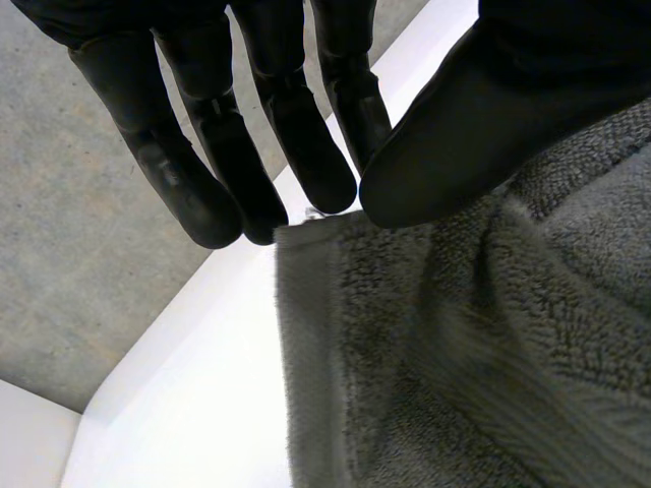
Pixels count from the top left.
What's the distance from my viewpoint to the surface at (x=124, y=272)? 54.7 cm
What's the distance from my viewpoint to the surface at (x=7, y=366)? 52.4 cm
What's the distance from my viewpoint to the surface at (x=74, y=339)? 54.6 cm
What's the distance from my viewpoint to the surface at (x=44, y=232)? 50.1 cm
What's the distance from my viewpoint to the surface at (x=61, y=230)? 50.7 cm
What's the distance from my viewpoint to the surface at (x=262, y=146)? 57.2 cm
